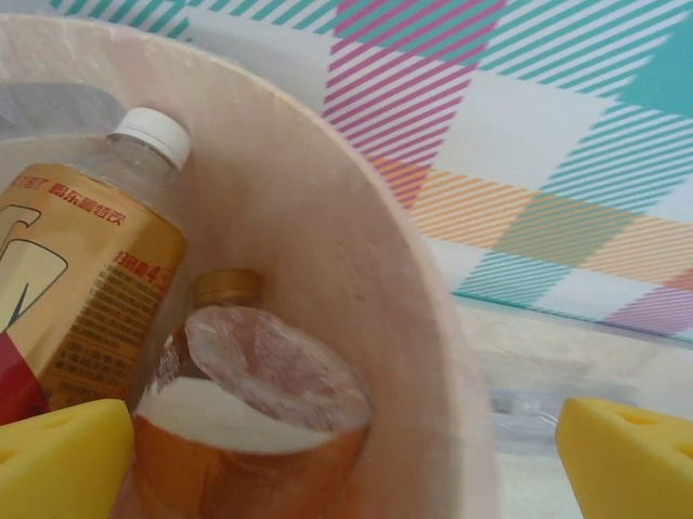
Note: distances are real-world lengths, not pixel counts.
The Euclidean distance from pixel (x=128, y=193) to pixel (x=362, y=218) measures 8.4cm.
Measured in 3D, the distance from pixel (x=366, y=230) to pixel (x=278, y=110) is 5.5cm.
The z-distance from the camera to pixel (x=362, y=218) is 14.5cm.
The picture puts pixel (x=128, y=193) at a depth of 15.1cm.
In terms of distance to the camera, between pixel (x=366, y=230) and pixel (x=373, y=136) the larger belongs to pixel (x=373, y=136).
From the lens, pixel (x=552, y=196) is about 33.2cm away.
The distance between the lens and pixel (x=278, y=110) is 15.4cm.
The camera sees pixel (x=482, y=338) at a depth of 44.4cm.
